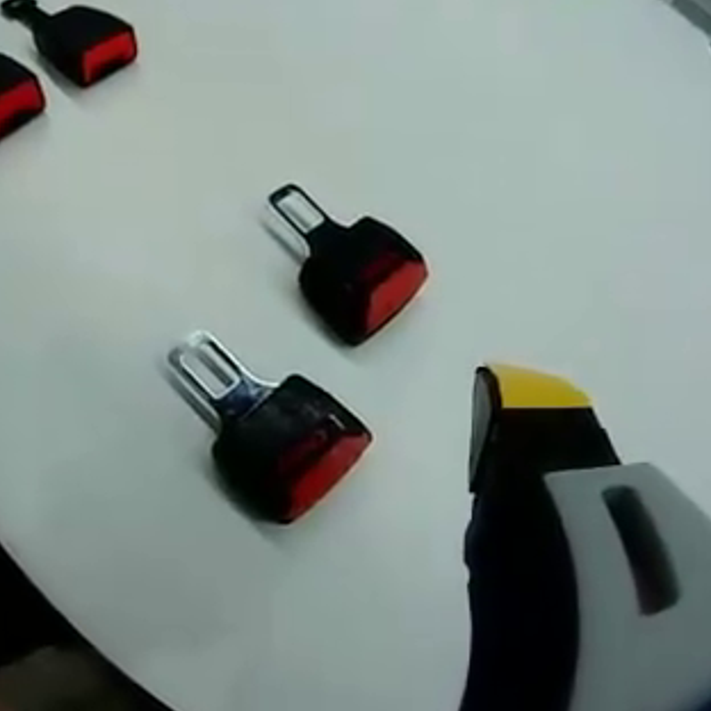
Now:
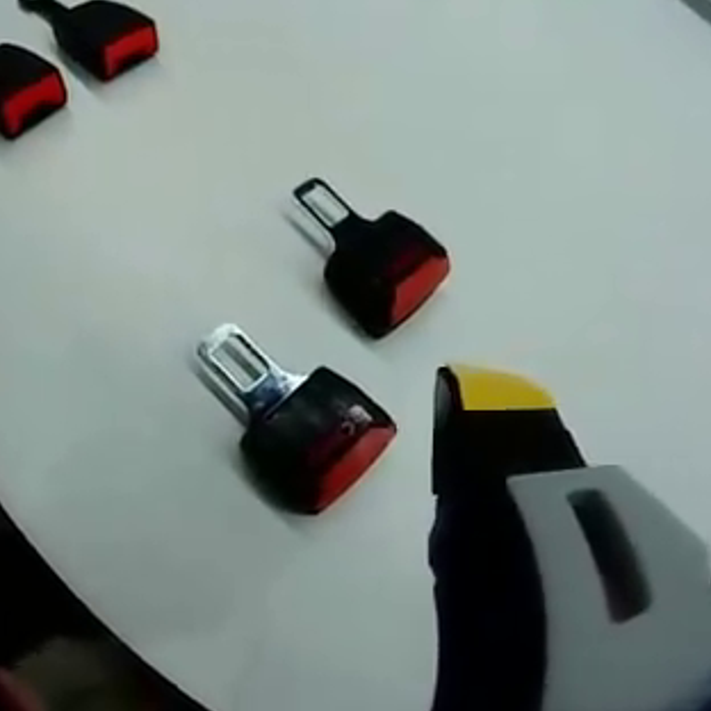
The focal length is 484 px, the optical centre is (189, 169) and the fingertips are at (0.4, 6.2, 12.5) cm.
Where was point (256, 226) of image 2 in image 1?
[232, 233]
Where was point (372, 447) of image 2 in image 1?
[345, 456]
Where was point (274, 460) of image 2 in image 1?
[246, 468]
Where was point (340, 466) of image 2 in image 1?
[312, 474]
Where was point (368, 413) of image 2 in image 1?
[340, 421]
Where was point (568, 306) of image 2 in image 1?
[552, 310]
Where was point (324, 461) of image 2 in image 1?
[296, 470]
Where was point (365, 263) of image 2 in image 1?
[338, 269]
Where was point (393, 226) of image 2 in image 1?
[368, 232]
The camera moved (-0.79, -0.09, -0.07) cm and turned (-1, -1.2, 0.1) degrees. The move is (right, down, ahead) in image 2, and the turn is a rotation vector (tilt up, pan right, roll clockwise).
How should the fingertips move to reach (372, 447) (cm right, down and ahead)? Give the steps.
Same point in image 1: (345, 456)
Lens distortion: too large to triangulate
Estimated depth ~ 15.9 cm
Right of the camera ~ 7.2 cm
Down from the camera ~ 11.0 cm
Offset = (right, down, depth) - fingertips = (7.2, 11.0, 15.9) - (0.4, 6.2, 12.5) = (6.8, 4.8, 3.4) cm
Would the fingertips close on that exact spot? no
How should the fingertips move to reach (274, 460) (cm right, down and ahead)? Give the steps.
Same point in image 1: (246, 468)
Lens distortion: too large to triangulate
Estimated depth ~ 16.3 cm
Right of the camera ~ 3.3 cm
Down from the camera ~ 11.4 cm
Offset = (right, down, depth) - fingertips = (3.3, 11.4, 16.3) - (0.4, 6.2, 12.5) = (2.9, 5.2, 3.8) cm
Would the fingertips close on that exact spot? no
